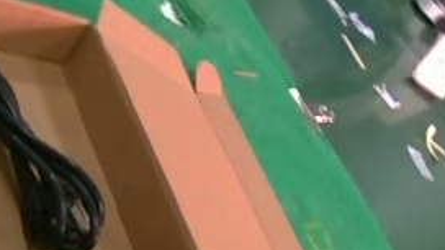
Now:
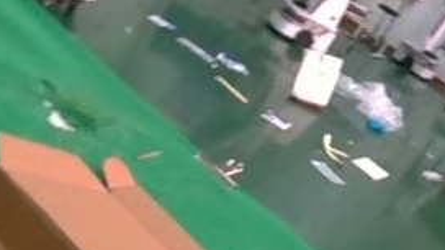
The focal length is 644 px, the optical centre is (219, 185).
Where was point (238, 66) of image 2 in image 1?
[367, 30]
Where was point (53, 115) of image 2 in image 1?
[165, 4]
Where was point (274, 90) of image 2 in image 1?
[395, 66]
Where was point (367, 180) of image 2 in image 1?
out of view
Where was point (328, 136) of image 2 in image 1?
[432, 128]
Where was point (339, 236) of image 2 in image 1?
[409, 228]
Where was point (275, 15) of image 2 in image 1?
out of view
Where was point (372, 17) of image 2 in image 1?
out of view
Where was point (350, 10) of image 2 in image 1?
out of view
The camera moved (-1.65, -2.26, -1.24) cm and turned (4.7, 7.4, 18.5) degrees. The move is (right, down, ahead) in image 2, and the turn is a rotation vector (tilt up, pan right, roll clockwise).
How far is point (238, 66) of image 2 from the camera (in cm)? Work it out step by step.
Match in image 1: (367, 30)
Lens distortion: small
With the camera's turn undone = (367, 30) rotated by (-4.7, -7.4, -18.5) degrees = (235, 62)
Parallax in y = 62 - 66 = -4 px, too small to triangulate
Depth ≈ 439.6 cm
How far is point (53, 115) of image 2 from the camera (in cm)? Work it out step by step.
Match in image 1: (165, 4)
Lens distortion: small
With the camera's turn undone = (165, 4) rotated by (-4.7, -7.4, -18.5) degrees = (36, 95)
Parallax in y = 95 - 115 = -20 px
Pixels from centre = 95 - 185 = -90 px
Depth = (focal length · move down - pixels from centre · move ahead) / parallax = (644 · (-2.26) - (-90) · (-1.24)) / (-20) = (-1455.44 - 111.6) / (-20) = -1567.04 / (-20) = 78.4 cm
